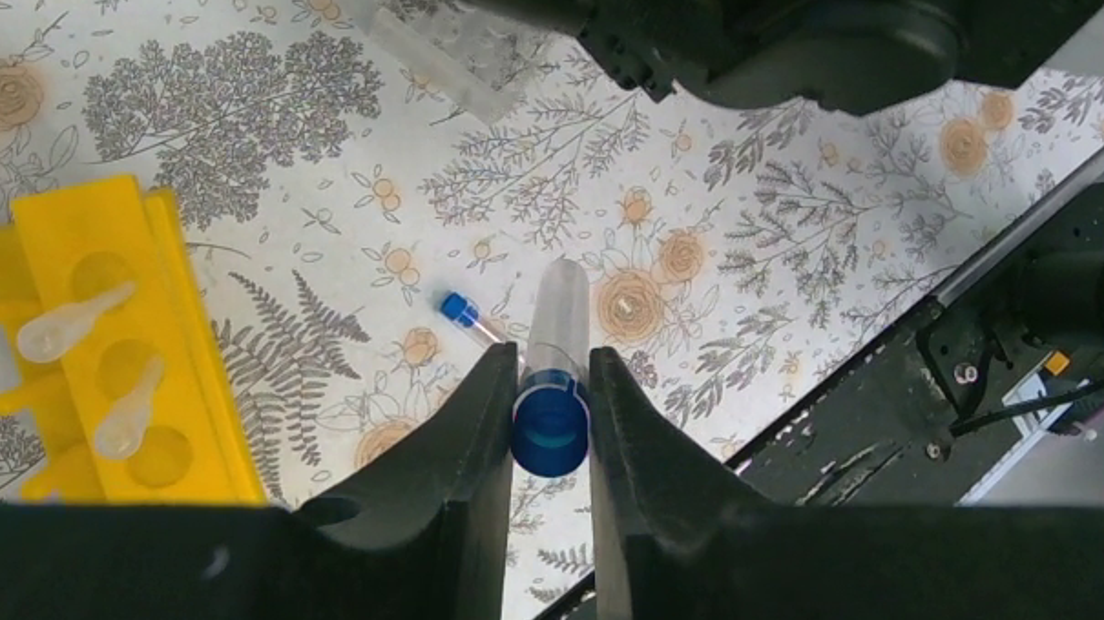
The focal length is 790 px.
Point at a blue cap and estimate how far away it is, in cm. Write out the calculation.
Location: (548, 444)
Endpoints: (550, 371), (550, 476)
Size in pixels = 476 − 371 = 105 px
Actual size ≈ 1.7 cm
Depth = focal length × actual size ÷ size in pixels = 790 × 1.7 ÷ 105 = 12.8 cm
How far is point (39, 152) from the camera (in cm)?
34.1
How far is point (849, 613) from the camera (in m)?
0.03
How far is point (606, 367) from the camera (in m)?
0.13
